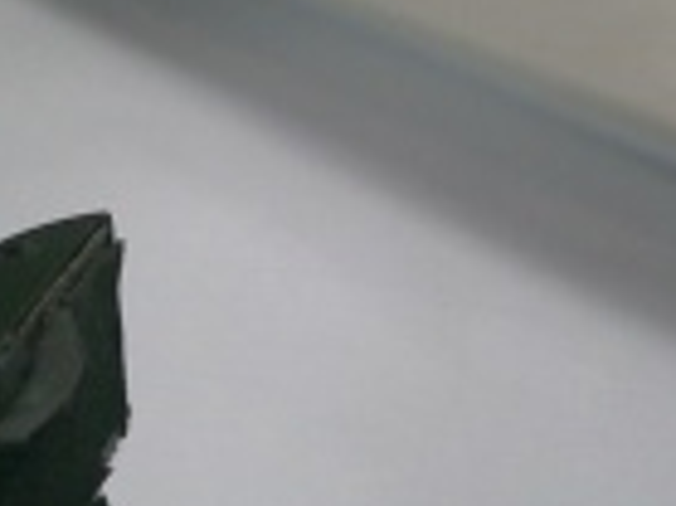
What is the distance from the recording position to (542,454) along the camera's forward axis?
232mm

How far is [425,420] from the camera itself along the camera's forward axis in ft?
0.80

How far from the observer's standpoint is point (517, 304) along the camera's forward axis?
0.26 m

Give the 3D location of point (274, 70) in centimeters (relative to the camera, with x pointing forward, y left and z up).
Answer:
(33.2, 1.9, 5.7)

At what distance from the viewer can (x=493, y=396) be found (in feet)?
0.80

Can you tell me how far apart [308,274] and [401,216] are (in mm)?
29

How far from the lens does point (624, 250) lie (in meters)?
0.26

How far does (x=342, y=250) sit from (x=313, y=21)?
0.10 meters

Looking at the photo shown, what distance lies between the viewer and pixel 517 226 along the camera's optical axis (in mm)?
273

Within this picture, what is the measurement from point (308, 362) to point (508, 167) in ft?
0.25

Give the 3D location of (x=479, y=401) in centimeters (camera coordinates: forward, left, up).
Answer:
(24.4, -3.3, -3.4)

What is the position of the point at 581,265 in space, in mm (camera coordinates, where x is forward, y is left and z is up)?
(260, -60, -3)

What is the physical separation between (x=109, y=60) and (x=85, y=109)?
0.073 ft

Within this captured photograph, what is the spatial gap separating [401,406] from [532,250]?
53mm

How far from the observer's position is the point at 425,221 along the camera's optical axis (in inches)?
11.06

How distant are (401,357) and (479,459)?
3.4 centimetres

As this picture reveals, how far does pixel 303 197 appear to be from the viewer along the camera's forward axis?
297 millimetres

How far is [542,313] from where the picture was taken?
10.01 inches
